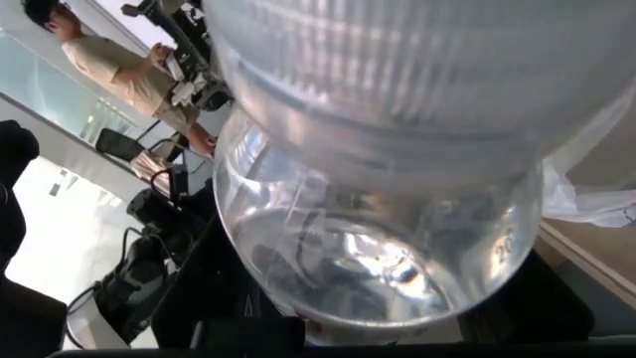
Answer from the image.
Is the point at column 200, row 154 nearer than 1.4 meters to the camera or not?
no

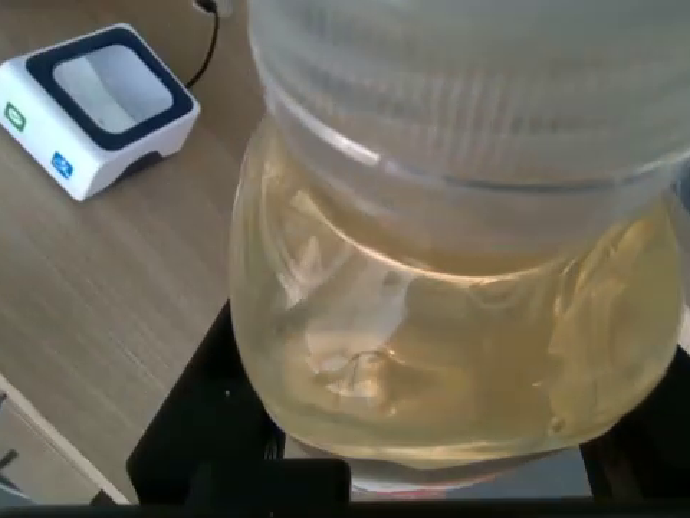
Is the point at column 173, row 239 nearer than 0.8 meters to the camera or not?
yes

